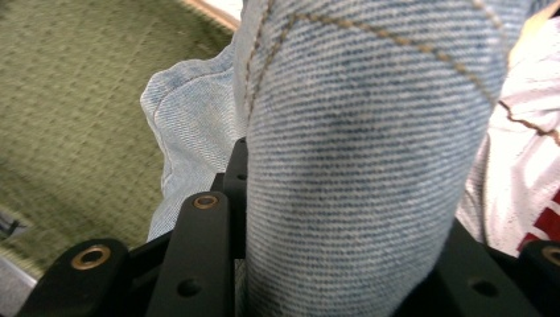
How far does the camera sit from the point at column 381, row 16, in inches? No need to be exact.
Looks like 2 in.
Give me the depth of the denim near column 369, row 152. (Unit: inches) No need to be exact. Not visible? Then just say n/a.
Maybe 2 in.
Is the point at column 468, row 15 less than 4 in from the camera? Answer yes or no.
Yes.
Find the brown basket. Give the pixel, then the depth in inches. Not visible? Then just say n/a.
n/a
